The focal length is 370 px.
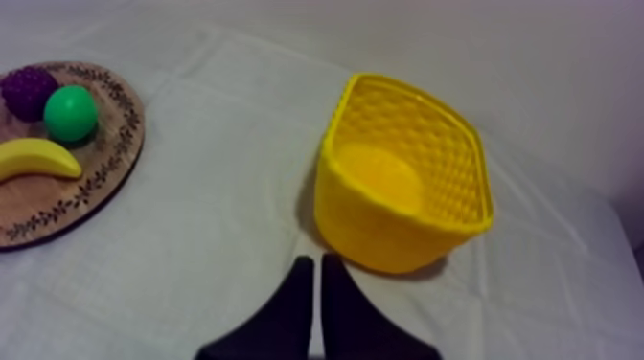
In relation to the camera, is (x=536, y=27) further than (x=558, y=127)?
No

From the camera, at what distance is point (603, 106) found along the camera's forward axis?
58.6 cm

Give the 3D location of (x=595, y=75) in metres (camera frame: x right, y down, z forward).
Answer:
(0.496, -0.200, 0.554)

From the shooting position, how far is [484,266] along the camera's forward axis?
0.43 metres

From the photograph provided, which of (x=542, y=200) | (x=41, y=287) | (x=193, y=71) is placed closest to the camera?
(x=41, y=287)

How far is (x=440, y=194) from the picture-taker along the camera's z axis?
17.82 inches

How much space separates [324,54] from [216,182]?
0.35 meters

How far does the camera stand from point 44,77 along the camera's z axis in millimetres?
332

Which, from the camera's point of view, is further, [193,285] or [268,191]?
[268,191]

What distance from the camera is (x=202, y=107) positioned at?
0.45m

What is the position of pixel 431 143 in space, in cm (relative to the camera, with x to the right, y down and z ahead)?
(13.0, -5.0, 47.8)

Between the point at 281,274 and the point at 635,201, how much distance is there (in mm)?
892

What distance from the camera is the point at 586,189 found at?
69.5cm

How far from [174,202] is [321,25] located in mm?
408

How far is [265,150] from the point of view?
0.44 meters

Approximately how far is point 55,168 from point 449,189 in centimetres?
44.4

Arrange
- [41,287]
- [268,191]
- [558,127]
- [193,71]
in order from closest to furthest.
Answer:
[41,287] → [268,191] → [193,71] → [558,127]

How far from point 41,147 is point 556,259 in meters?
0.69

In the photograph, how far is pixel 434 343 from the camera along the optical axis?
340mm

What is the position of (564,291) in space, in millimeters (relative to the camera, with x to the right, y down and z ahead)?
(342, 163, 454)

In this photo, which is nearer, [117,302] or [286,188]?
[117,302]

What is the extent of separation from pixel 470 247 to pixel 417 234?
180mm

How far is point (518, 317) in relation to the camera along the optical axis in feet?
1.30
